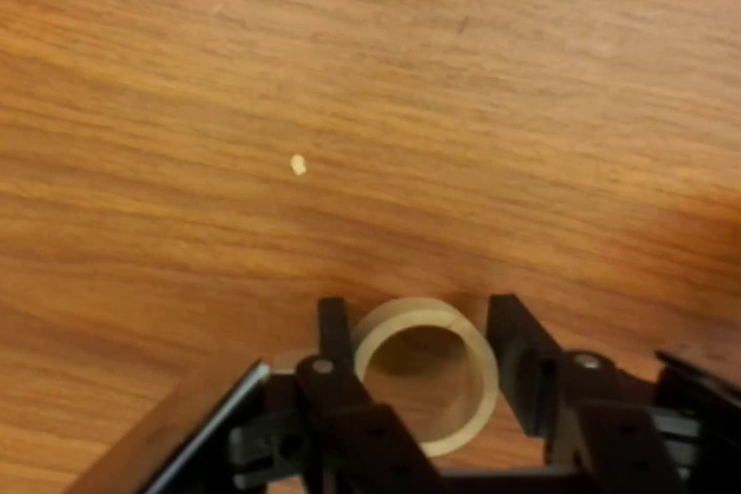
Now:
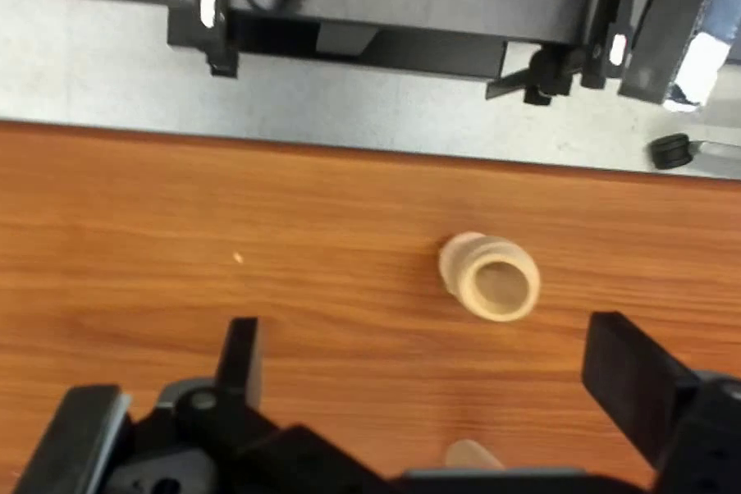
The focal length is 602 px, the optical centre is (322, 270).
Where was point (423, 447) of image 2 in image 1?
out of view
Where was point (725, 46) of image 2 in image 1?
out of view
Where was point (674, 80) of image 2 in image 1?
out of view
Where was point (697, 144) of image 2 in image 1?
out of view
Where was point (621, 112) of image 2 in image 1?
out of view
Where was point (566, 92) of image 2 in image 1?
out of view
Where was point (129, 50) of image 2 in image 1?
out of view
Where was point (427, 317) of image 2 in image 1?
hidden
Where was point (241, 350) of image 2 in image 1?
on the gripper
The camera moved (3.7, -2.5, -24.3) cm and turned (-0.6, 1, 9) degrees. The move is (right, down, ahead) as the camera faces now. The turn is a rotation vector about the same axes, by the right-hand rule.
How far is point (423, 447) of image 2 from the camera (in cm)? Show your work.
Same point in image 1: out of view, so can't triangulate
Estimated depth ~ 45.3 cm
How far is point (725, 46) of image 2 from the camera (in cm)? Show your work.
Same point in image 1: out of view, so can't triangulate
Estimated depth ~ 42.6 cm
